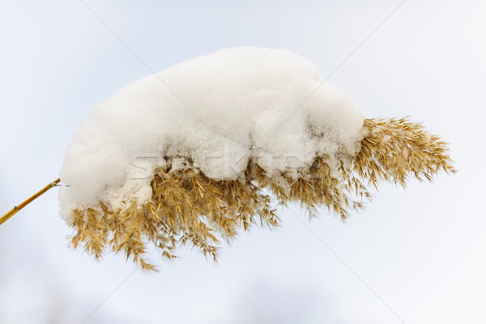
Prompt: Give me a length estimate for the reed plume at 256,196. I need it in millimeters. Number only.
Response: 215

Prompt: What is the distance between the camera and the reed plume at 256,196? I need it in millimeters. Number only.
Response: 271

